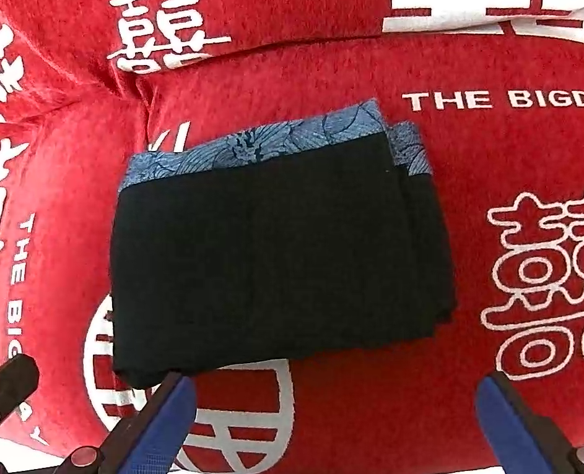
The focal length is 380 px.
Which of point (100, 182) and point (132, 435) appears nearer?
point (132, 435)

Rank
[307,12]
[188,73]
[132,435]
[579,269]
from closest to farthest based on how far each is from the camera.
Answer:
1. [132,435]
2. [579,269]
3. [307,12]
4. [188,73]

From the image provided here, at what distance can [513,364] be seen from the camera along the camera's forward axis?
0.263 m

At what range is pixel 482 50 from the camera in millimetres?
361

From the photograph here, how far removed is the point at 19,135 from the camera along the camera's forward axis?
0.540 m

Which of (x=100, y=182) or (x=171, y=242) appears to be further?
(x=100, y=182)

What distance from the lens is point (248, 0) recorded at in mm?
355

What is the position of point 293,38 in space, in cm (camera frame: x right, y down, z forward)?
(-0.4, -22.5, 39.4)

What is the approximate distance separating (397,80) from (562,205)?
20.9 cm

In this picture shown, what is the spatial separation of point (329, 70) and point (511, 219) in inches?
9.81

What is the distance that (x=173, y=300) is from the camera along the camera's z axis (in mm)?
278

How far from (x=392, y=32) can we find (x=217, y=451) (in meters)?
0.477

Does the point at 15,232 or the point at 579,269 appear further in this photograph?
the point at 15,232

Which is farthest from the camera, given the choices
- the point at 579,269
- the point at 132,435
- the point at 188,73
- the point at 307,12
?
the point at 188,73

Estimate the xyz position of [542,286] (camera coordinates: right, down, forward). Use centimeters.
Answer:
(20.8, 3.8, 26.8)

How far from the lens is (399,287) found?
0.769ft

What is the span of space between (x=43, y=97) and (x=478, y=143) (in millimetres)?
566

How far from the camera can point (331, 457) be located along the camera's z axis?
297mm

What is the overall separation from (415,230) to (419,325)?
0.067 m

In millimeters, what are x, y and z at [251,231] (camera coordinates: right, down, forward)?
(-30, -4, 277)

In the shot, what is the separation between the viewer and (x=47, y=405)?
0.371 m

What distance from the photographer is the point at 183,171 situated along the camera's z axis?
0.308 metres

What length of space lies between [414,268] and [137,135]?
1.328 ft
